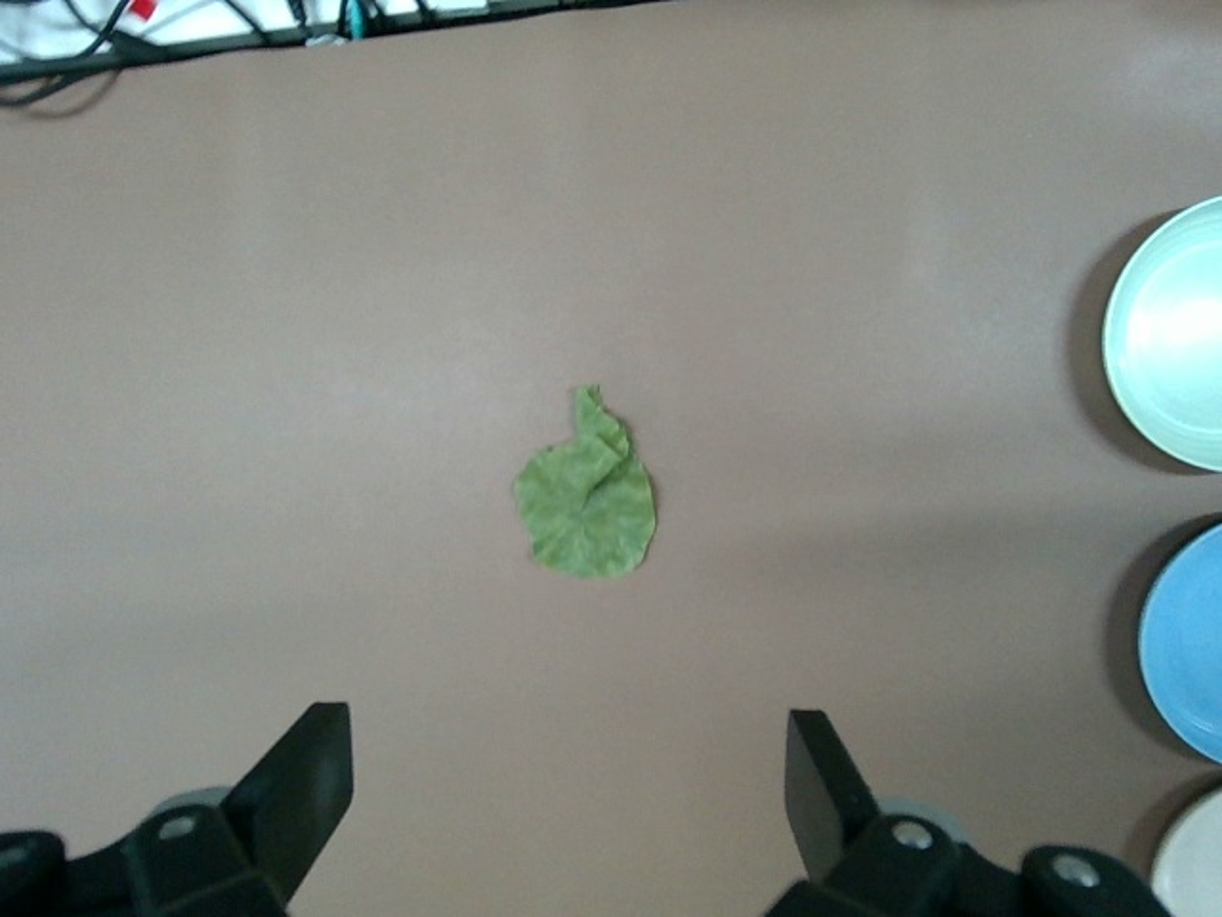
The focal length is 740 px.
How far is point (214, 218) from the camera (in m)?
0.58
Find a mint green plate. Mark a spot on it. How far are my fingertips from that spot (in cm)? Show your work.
Where the fingertips would meet: at (570, 746), depth: about 16.4 cm
Mint green plate: at (1165, 310), depth: about 54.1 cm
Ahead = object depth - fingertip depth = 54.1 - 16.4 = 37.7 cm
Right of the fingertips: about 41.5 cm
Down from the fingertips: about -17.7 cm
Straight-line distance = sqrt(ahead^2 + right^2 + down^2) = sqrt(37.7^2 + 41.5^2 + (-17.7)^2) = 58.8 cm
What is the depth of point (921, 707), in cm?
57.8
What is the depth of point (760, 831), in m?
0.59
